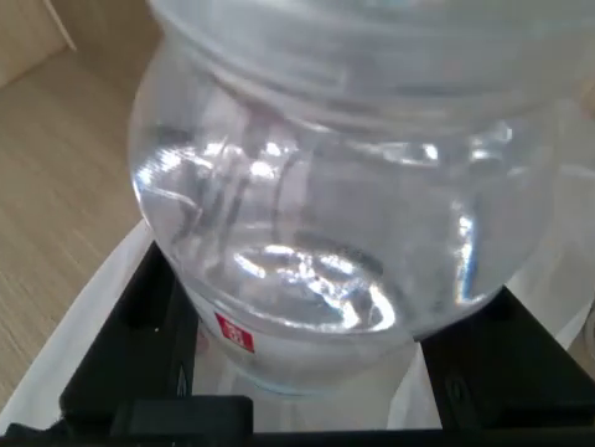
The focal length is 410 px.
**Question:** what is distance of the spot at pixel 84,80 to the camera
[A] 431 mm
[B] 656 mm
[C] 1000 mm
**Answer:** [A] 431 mm

**Question:** Please compare the spot at pixel 557,308 and the spot at pixel 24,185 and say which is nearer to the camera.
[A] the spot at pixel 557,308
[B] the spot at pixel 24,185
**Answer:** [A] the spot at pixel 557,308

**Question:** Depth estimate for the spot at pixel 68,335, please.
[A] 104 mm
[B] 220 mm
**Answer:** [B] 220 mm

**Question:** Under 500 mm from the camera, the spot at pixel 558,246?
[A] Yes
[B] No
**Answer:** [A] Yes

**Question:** Depth reading at the spot at pixel 573,275?
[A] 317 mm
[B] 74 mm
[C] 154 mm
[D] 655 mm
**Answer:** [A] 317 mm

**Question:** Now find how far the spot at pixel 107,173 is from the spot at pixel 24,185.
[A] 82 mm
[B] 38 mm
**Answer:** [A] 82 mm

